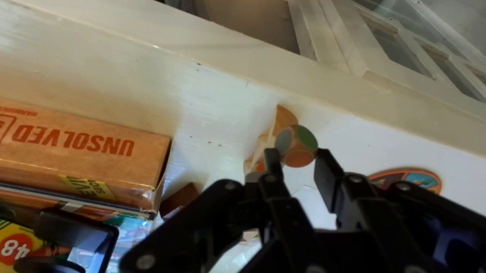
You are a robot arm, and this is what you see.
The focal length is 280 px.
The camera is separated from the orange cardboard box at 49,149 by 0.184 m.
